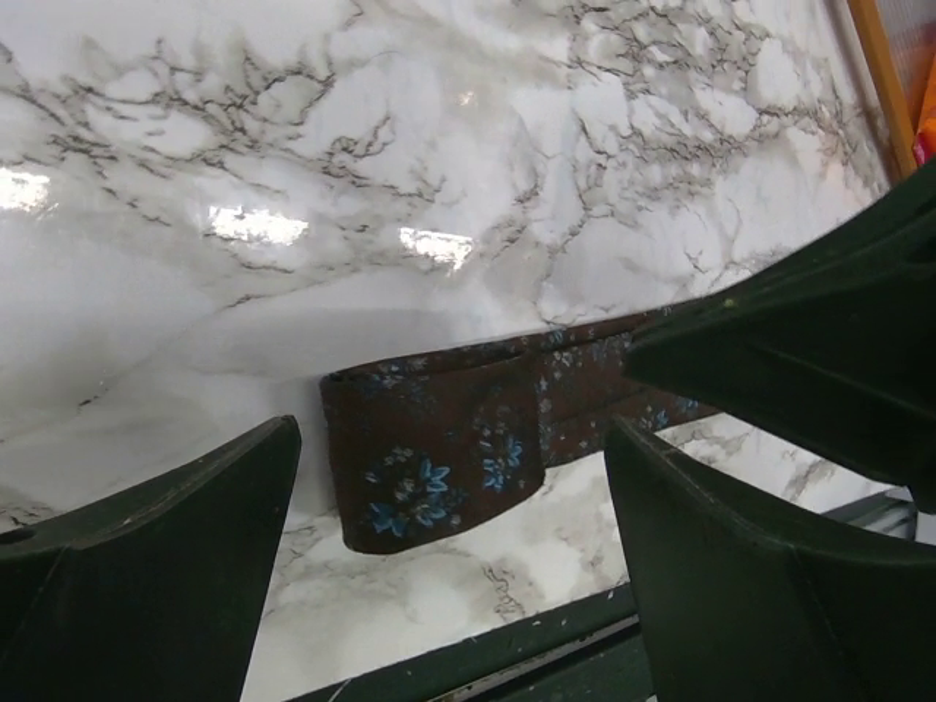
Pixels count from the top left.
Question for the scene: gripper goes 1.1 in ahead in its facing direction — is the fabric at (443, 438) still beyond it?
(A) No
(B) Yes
A
